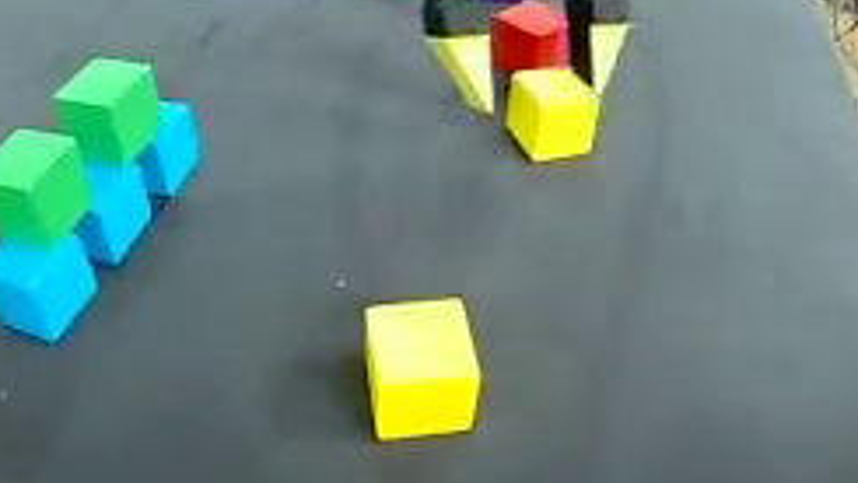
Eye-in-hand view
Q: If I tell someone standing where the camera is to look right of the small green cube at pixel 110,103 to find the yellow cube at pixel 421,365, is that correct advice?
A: Yes
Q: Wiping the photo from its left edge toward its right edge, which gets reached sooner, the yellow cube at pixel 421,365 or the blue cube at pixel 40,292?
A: The blue cube
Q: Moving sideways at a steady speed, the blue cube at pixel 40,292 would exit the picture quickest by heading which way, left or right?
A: Left
